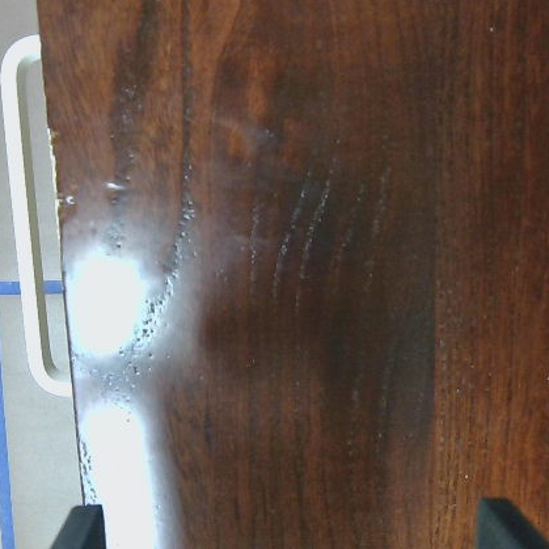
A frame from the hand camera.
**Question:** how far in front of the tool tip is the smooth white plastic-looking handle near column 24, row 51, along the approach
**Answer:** 129 mm.

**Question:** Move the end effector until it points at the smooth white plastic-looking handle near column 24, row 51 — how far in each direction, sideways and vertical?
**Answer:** 110 mm to the left; 154 mm up.

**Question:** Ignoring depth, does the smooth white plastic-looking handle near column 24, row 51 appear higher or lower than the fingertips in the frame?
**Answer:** Higher.

